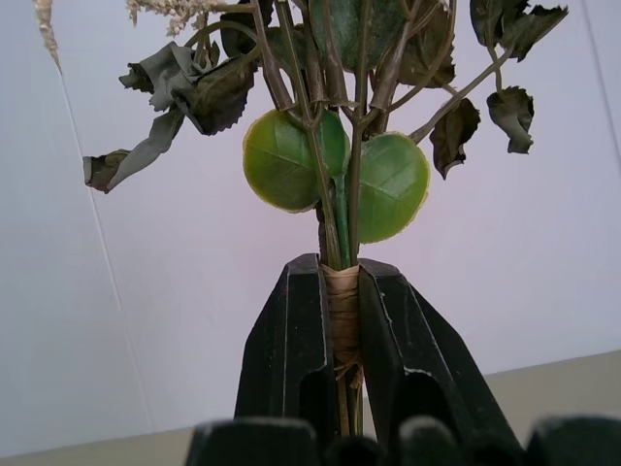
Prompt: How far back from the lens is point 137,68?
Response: about 4.2 inches

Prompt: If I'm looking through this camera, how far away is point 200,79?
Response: about 3.8 inches

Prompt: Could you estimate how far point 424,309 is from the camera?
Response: about 2.9 inches

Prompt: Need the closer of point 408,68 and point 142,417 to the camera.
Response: point 408,68

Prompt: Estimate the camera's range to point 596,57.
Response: about 20.8 inches

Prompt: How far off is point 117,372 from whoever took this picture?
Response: about 25.0 inches

